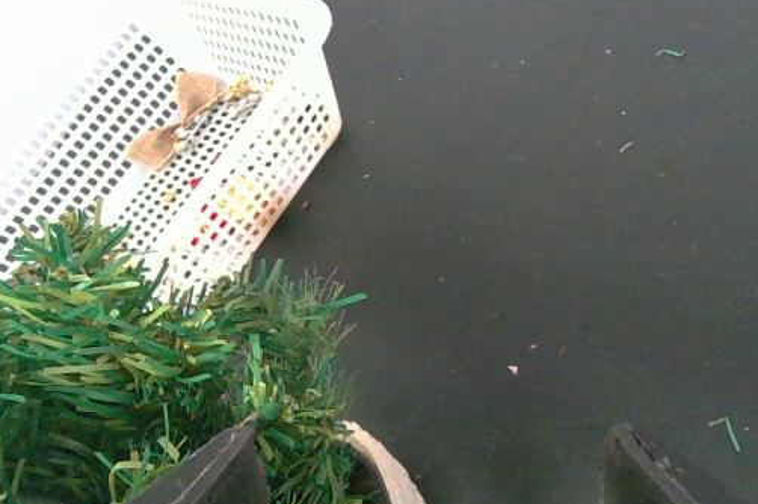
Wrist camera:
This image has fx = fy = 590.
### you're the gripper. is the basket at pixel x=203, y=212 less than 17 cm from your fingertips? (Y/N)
N

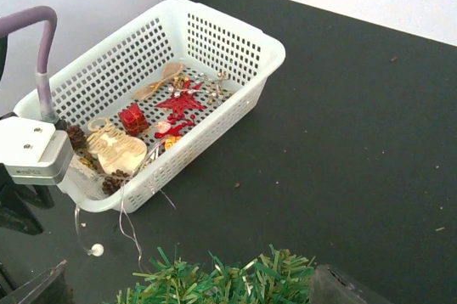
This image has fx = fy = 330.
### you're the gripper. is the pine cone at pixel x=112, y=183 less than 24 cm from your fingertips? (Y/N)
N

